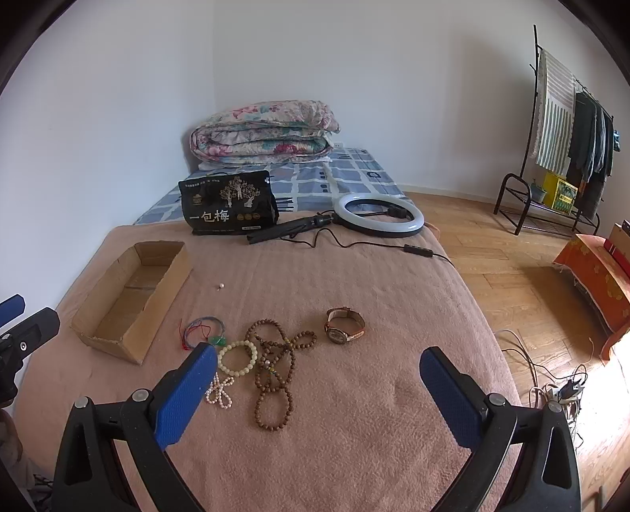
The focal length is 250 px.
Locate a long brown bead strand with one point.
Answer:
(275,367)

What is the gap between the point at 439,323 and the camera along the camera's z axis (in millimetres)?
359

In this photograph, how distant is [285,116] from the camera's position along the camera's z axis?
100.7 centimetres

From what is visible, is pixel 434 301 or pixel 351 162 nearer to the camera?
pixel 434 301

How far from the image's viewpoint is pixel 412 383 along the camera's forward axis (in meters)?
0.279

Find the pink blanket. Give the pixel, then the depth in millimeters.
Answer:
[354,435], 228 millimeters

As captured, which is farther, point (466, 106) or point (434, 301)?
point (466, 106)

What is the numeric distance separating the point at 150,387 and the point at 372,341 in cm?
34.0

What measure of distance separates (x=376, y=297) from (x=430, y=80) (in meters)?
1.701

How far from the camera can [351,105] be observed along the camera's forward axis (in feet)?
4.587

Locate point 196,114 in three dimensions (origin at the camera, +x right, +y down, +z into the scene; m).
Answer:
(-0.675, -0.825, 1.117)

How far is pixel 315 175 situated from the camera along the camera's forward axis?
99.2cm

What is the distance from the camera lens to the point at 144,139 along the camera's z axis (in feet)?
2.396

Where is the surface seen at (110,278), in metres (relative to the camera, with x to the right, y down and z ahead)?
(-0.432, 0.037, 0.382)

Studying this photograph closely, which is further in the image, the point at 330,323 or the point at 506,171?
the point at 506,171

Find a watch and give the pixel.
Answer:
(344,325)

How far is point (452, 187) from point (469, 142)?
1.348ft

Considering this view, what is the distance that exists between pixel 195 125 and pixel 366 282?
51.57 inches

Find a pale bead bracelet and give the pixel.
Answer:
(238, 357)

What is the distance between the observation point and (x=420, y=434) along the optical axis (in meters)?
0.218

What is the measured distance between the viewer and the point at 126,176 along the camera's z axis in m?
0.664
